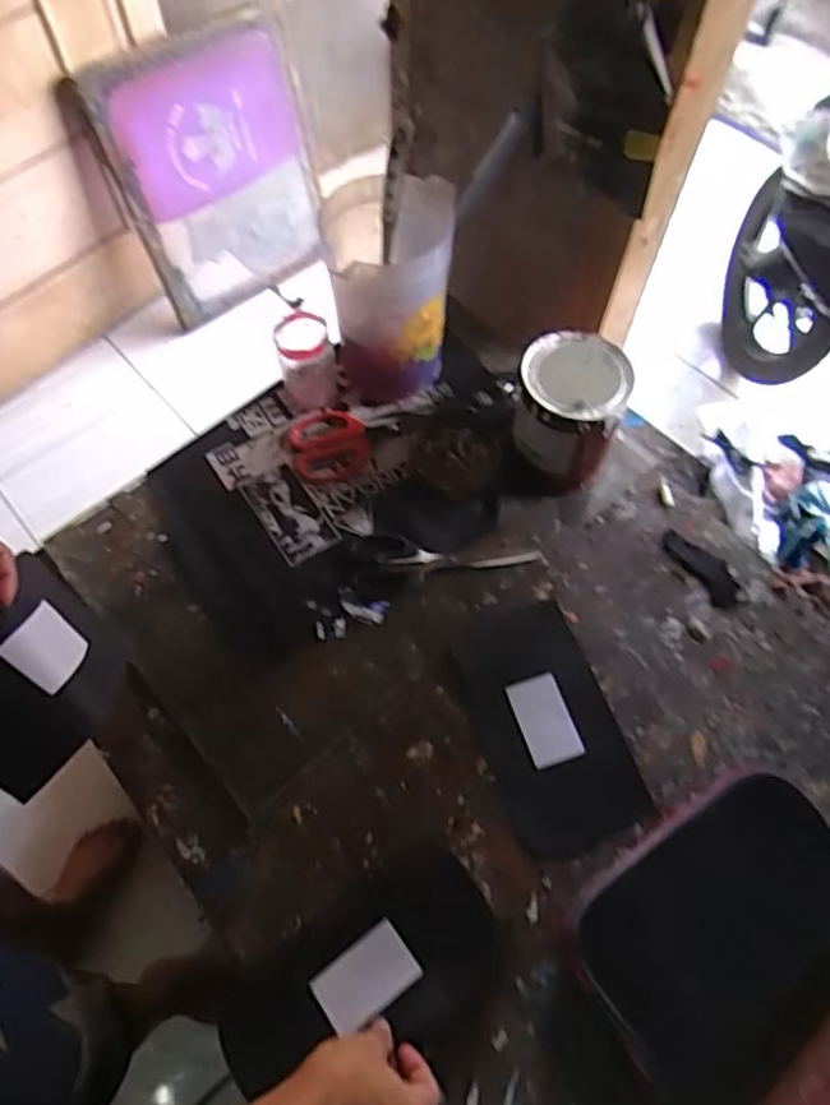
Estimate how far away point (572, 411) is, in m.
0.713
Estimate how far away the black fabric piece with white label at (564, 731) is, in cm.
69.9
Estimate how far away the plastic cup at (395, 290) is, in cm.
79.5
